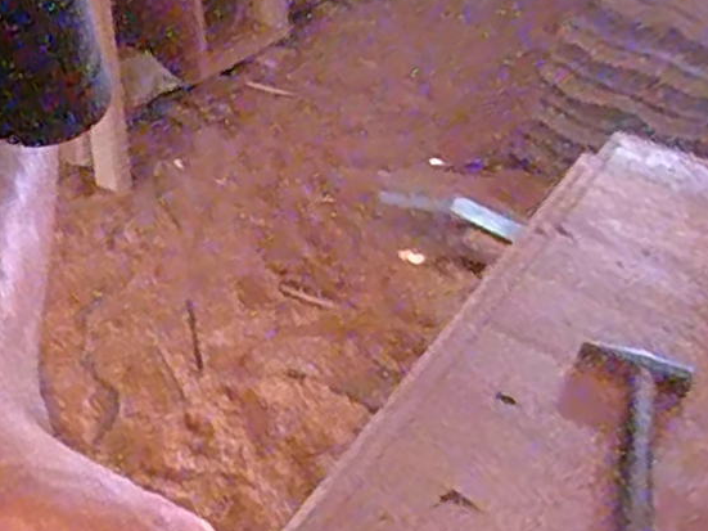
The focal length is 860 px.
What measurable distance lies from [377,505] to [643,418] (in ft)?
0.907

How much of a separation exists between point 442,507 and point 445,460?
53 mm

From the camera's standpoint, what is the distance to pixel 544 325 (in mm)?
929

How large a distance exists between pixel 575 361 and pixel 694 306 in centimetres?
20.1

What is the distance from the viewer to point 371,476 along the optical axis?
2.352 feet

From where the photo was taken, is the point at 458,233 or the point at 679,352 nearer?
the point at 679,352

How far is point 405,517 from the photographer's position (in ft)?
2.245

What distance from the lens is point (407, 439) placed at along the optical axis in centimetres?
75.7

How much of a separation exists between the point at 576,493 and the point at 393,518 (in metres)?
0.158

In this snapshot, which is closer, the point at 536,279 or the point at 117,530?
the point at 117,530

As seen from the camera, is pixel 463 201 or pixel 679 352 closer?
pixel 679 352

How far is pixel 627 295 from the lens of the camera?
1.006 m

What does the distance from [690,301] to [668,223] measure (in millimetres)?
181

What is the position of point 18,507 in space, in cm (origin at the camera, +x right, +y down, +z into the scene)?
(-7.2, 5.2, 17.5)

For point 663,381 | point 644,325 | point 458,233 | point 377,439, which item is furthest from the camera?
point 458,233

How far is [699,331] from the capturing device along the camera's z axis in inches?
37.90

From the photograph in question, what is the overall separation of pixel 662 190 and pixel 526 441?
58.8 cm

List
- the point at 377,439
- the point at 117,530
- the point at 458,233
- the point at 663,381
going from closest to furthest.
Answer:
the point at 117,530 → the point at 377,439 → the point at 663,381 → the point at 458,233

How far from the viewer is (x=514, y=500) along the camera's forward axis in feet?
2.332

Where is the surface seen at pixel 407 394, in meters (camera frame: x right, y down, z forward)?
(0.046, 0.119, 0.815)

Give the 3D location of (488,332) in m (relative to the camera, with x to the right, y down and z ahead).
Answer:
(0.132, 0.068, 0.909)

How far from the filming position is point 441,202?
8.419ft

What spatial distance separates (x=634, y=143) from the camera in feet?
4.469
